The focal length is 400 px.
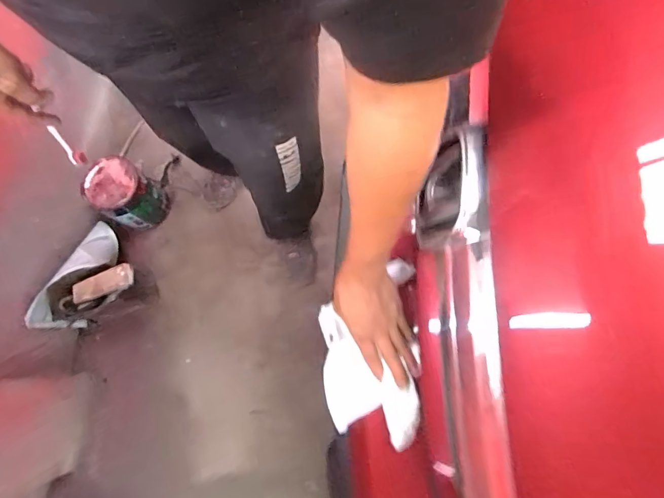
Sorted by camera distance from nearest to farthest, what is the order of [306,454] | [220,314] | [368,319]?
[368,319] → [306,454] → [220,314]

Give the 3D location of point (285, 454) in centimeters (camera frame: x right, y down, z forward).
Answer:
(-12.9, 57.1, 111.3)

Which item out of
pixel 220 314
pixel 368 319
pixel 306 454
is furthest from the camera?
pixel 220 314

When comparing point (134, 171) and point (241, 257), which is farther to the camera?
point (241, 257)

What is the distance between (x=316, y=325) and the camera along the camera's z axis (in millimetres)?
1187

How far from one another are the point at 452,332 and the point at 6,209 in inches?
39.41

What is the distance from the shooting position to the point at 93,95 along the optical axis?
1118 millimetres

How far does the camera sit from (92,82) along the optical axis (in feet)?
3.65

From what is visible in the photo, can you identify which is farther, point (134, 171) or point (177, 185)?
point (177, 185)

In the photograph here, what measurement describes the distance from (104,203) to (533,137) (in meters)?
1.08

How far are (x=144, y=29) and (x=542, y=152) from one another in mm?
395

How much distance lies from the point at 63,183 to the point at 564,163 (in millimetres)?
1129

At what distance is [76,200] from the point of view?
42.33 inches

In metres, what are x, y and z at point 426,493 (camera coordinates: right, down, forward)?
(0.124, 0.321, 0.526)

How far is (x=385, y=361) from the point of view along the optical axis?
557 mm

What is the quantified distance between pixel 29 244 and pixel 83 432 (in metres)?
0.53

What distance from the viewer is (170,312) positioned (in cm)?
120.3

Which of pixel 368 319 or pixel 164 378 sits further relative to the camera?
pixel 164 378

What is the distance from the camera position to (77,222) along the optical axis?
3.549ft

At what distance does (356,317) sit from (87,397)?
982mm

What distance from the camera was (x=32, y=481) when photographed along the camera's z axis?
922 millimetres

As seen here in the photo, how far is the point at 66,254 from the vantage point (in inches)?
40.98

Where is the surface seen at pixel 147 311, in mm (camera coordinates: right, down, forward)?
(-553, 186, 1197)
